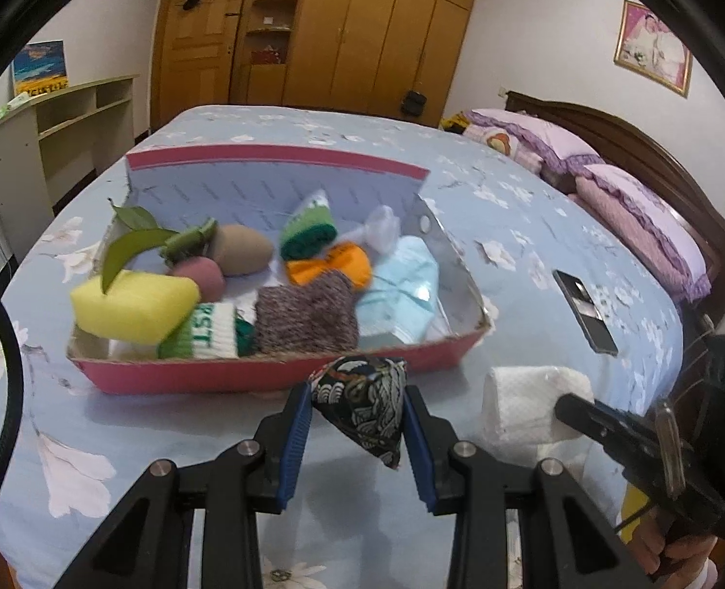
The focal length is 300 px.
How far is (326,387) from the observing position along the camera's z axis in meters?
0.099

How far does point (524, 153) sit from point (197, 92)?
9.965 feet

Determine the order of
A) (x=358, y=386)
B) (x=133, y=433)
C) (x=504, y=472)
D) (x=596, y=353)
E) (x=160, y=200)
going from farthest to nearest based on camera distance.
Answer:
1. (x=596, y=353)
2. (x=160, y=200)
3. (x=133, y=433)
4. (x=358, y=386)
5. (x=504, y=472)

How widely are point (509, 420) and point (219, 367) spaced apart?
0.162 m

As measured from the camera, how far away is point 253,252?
0.214 m

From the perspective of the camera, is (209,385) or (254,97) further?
(254,97)

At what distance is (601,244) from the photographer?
0.668 metres

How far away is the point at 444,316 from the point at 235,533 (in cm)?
23.9

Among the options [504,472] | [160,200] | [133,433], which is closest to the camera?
[504,472]

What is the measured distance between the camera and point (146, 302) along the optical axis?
12.4 centimetres

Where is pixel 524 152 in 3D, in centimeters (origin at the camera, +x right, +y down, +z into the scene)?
(74.5, -66.7, 111.4)

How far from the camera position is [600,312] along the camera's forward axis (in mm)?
375

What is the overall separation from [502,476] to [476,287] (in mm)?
180

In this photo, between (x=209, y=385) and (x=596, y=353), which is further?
(x=596, y=353)

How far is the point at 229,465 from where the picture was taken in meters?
0.064

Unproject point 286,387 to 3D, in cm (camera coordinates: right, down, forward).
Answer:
(-4.8, 5.8, 17.6)

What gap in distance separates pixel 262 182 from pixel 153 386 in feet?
0.604

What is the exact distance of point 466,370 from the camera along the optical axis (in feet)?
0.747

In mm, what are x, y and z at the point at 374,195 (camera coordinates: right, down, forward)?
(12, -95, 277)

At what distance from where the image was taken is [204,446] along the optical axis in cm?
13.8

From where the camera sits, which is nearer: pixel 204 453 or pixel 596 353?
pixel 204 453

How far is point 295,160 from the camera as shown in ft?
0.749

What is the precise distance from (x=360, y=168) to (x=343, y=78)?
272.4cm
